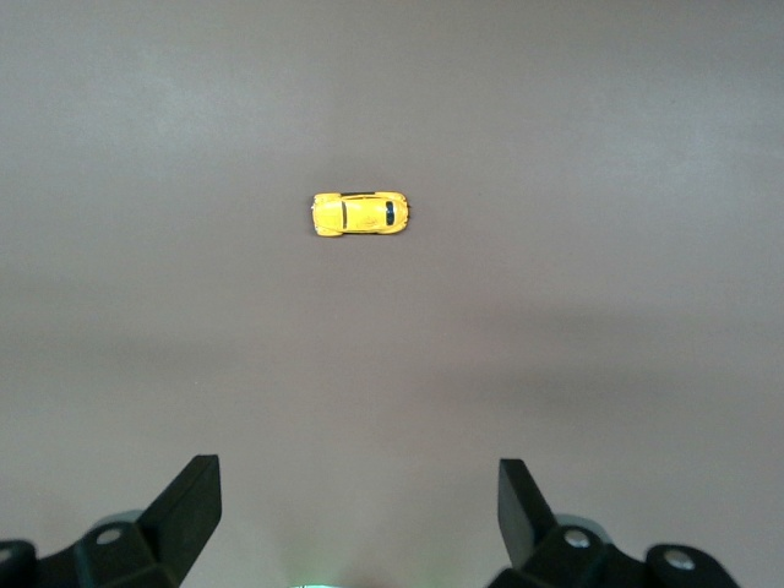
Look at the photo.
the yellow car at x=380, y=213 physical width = 4.4 centimeters
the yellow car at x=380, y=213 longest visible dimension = 10.6 centimeters
